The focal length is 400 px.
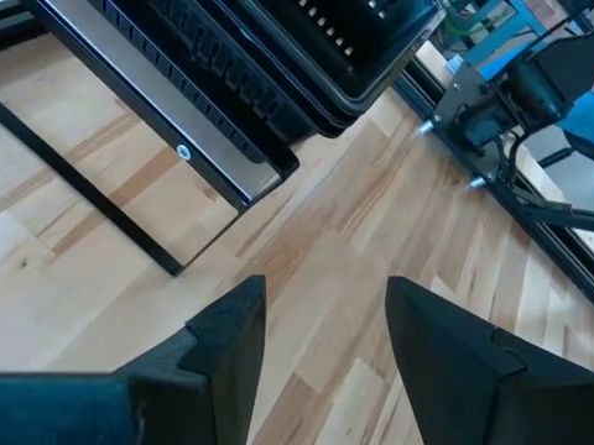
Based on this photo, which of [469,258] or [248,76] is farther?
[469,258]

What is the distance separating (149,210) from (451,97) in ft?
1.532

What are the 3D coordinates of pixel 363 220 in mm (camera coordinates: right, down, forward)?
(69, -2, 419)

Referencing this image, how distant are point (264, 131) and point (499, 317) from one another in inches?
17.47

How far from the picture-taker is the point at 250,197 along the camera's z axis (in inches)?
6.59

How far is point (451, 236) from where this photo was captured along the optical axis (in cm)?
48.9

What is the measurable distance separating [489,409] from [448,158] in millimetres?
539

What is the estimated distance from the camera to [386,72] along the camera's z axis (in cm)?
14.0

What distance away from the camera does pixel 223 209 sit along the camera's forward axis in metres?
0.337

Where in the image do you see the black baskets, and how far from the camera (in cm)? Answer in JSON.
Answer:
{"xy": [332, 51], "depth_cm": 21.2}

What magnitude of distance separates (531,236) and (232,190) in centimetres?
56.5

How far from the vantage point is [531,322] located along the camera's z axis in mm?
508

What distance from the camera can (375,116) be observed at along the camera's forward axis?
1.656 ft

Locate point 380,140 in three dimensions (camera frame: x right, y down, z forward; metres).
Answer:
(0.102, -0.100, 0.489)

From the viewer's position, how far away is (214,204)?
33.4 centimetres

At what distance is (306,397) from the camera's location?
0.310m

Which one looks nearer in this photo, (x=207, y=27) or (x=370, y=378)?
(x=207, y=27)

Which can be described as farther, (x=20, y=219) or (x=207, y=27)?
(x=20, y=219)
